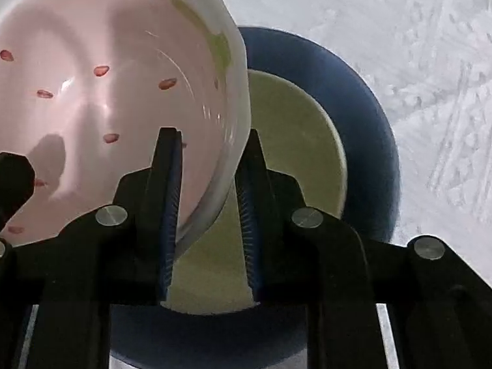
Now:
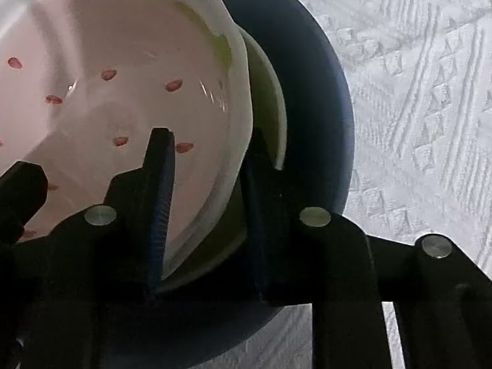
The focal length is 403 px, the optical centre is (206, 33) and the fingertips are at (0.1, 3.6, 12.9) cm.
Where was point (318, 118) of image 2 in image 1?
[366, 164]
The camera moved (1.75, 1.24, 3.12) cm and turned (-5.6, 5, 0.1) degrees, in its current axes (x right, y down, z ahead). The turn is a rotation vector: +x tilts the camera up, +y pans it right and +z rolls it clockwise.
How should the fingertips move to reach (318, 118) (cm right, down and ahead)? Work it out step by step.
Same point in image 1: (366, 164)
Lens distortion: too large to triangulate
Depth ≈ 11.7 cm
Right of the camera ≈ 3.4 cm
Down from the camera ≈ 2.6 cm
From the fingertips = (right, down, depth) - fingertips = (3.4, 2.6, 11.7) - (0.1, 3.6, 12.9) = (3.3, -1.0, -1.2) cm
If I closed now, would that point be between the fingertips? maybe
